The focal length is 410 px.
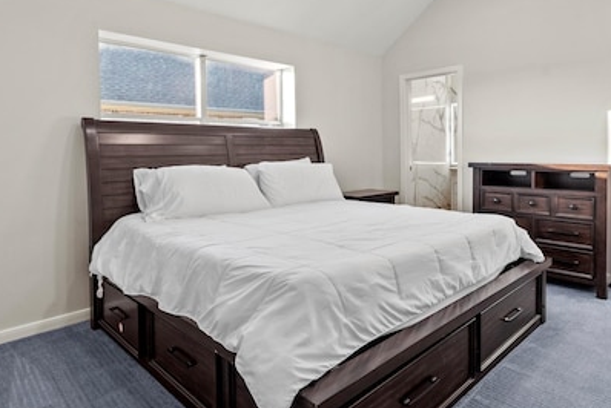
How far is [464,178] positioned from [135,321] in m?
3.31

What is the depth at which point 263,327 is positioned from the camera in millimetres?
1441

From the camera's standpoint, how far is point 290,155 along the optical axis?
13.1ft

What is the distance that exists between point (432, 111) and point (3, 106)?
3.81m

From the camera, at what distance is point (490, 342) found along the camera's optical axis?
2.13m

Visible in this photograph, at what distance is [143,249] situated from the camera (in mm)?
2368

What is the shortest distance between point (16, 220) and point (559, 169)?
3.84 metres

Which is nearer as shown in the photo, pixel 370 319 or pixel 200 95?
pixel 370 319

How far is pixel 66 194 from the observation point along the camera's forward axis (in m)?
2.98

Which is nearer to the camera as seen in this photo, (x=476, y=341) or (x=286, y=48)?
(x=476, y=341)

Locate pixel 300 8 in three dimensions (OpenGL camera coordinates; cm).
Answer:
(-4, 187, -378)

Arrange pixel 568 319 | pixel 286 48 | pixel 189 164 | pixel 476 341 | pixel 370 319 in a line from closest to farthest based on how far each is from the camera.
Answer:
pixel 370 319 < pixel 476 341 < pixel 568 319 < pixel 189 164 < pixel 286 48

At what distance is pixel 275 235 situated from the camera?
7.19 ft

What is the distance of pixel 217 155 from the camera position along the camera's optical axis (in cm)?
352

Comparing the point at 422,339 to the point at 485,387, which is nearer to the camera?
the point at 422,339

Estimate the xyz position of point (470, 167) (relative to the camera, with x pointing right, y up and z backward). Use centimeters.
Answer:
(165, 37, -394)

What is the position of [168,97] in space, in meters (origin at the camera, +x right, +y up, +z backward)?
(-1.12, 0.91, -3.50)

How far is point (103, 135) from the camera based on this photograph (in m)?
2.98

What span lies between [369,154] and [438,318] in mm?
3340

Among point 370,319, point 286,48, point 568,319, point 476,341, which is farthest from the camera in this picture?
point 286,48

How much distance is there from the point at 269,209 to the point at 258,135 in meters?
0.89

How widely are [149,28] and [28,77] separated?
886mm

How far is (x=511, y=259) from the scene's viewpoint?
2387 millimetres
